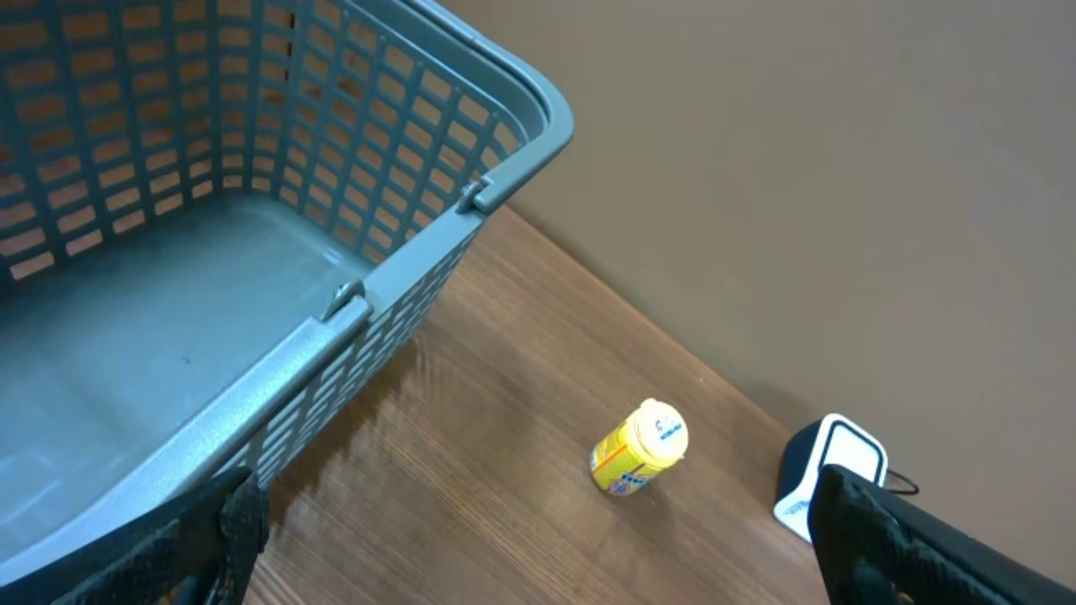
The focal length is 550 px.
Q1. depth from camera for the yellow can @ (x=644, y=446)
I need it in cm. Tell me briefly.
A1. Maybe 47 centimetres.

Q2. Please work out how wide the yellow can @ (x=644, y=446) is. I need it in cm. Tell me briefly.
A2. Probably around 5 centimetres.

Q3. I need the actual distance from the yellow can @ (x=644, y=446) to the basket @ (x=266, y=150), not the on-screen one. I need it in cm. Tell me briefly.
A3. Estimated: 44 centimetres.

